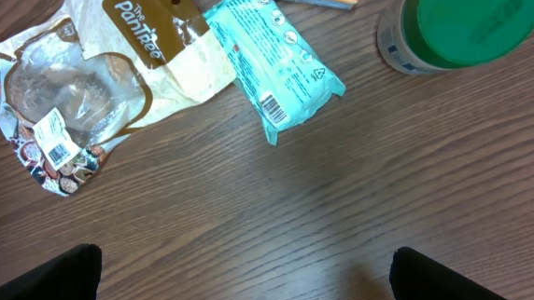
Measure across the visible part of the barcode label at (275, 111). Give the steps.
Physical span ≈ 2.4 cm
Edges: (264, 98), (282, 120)
Span in pixels = √((282 − 264)² + (120 − 98)²) = 28 px
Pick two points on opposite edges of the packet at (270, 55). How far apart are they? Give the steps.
Physical span ≈ 6.4 cm
Edges: (235, 82), (300, 34)
Span in pixels = √((300 − 235)² + (82 − 34)²) = 81 px
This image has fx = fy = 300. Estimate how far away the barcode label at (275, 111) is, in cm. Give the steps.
Depth = focal length × physical span / span in pixels = 300 × 2.4 / 28 = 25.7 cm
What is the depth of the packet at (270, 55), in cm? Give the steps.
Depth = focal length × physical span / span in pixels = 300 × 6.4 / 81 = 23.7 cm
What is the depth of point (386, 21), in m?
0.223
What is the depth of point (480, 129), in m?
0.257
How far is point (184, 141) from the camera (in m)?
0.294
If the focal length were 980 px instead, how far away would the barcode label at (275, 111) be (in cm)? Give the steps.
Depth = focal length × physical span / span in pixels = 980 × 2.4 / 28 = 84.0 cm
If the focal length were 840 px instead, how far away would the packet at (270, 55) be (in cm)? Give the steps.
Depth = focal length × physical span / span in pixels = 840 × 6.4 / 81 = 66.4 cm
